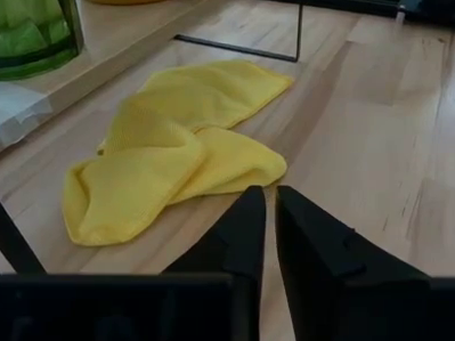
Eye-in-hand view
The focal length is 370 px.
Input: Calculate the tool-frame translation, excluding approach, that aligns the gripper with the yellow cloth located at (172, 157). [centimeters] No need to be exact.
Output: 6 cm left / 5 cm down
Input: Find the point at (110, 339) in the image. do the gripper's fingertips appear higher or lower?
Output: higher
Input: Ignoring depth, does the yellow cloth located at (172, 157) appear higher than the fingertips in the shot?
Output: yes
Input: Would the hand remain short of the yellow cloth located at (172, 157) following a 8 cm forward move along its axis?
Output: yes
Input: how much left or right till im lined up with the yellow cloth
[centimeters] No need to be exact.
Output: 6 cm left
